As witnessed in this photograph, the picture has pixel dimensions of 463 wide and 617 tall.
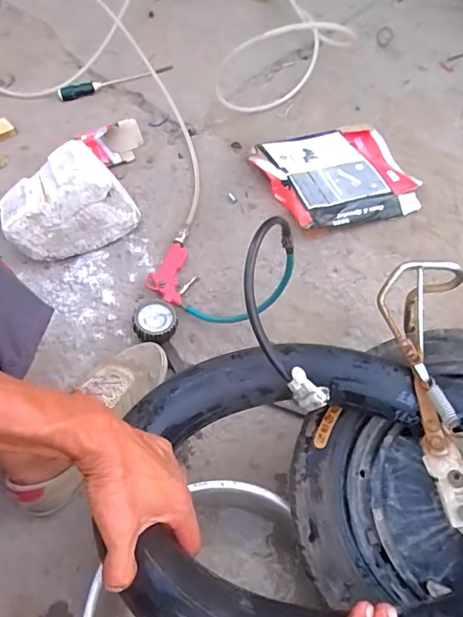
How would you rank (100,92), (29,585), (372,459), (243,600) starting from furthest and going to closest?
(100,92) > (29,585) > (372,459) > (243,600)

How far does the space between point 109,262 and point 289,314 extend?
34.5 cm

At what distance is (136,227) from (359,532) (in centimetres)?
63.5

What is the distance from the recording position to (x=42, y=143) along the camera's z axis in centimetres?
106.9

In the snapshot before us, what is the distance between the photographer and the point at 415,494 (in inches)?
19.28

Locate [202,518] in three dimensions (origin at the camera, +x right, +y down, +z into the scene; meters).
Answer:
(-0.036, 0.256, 0.595)

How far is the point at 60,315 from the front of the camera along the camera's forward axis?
2.659 ft

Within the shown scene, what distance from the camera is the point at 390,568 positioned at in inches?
19.49

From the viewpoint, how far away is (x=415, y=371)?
1.586ft

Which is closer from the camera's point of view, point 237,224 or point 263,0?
point 237,224

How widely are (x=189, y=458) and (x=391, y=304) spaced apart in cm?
41.5

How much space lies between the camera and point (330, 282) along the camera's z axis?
0.84 meters

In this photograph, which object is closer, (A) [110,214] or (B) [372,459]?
(B) [372,459]

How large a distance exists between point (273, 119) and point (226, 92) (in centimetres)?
13.5

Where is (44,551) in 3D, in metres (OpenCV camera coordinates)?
(-0.240, 0.311, 0.627)

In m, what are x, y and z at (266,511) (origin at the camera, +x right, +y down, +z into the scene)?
(0.042, 0.245, 0.590)

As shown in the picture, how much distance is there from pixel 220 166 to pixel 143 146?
0.19 meters

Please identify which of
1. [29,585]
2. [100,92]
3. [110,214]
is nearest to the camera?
[29,585]

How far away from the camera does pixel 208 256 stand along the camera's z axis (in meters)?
0.87

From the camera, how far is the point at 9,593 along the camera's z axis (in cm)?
60.8

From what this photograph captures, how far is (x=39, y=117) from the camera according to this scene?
3.806 feet

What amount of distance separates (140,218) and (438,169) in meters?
0.63

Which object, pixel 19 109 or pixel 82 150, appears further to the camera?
pixel 19 109
